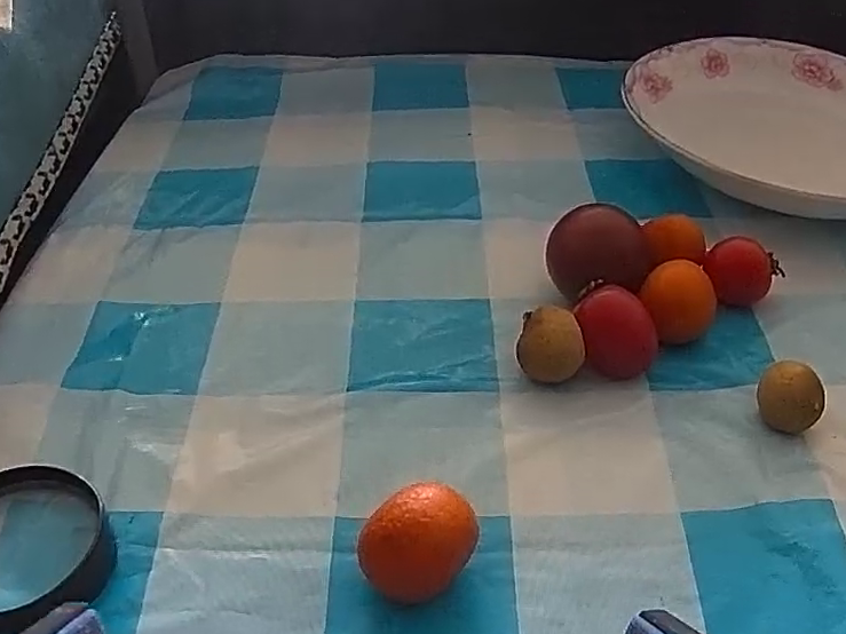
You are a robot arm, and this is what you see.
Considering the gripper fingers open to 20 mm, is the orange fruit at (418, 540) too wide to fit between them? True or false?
true
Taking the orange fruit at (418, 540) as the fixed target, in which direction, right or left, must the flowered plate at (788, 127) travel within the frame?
left
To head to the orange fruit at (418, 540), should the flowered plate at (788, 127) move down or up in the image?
down
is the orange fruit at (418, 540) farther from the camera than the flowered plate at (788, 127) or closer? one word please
closer
